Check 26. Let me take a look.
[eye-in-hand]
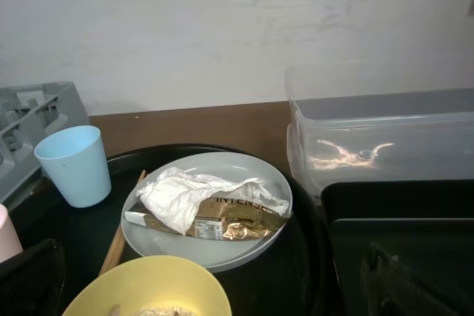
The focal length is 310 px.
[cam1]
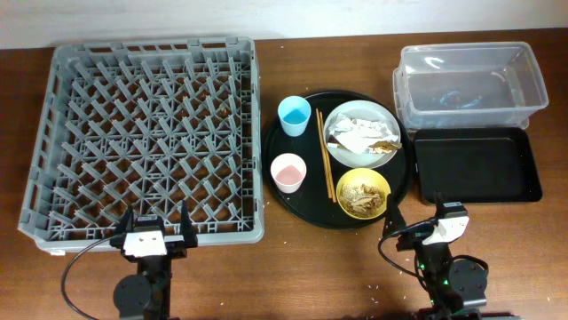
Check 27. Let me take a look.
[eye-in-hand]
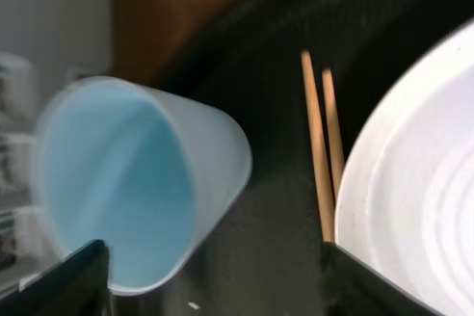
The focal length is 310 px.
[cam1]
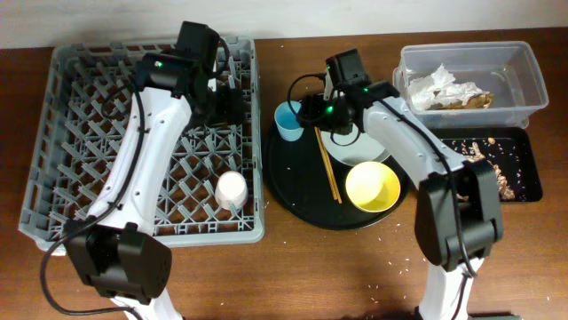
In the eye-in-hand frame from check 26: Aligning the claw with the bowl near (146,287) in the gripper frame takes 53 mm left and 141 mm down.
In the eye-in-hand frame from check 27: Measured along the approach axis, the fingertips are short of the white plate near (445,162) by 51 mm.
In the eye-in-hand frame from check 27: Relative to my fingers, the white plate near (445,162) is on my right.
